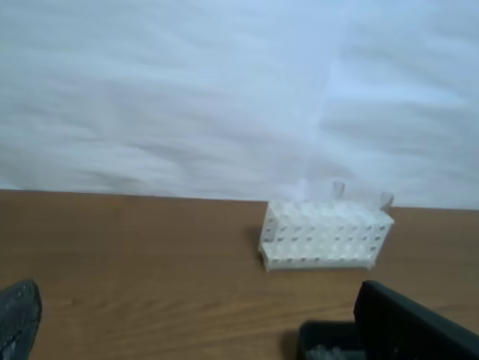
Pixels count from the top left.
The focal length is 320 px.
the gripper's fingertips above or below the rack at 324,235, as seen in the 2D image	below
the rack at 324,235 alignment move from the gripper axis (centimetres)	right 17.9, down 20.7
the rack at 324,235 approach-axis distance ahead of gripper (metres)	0.322
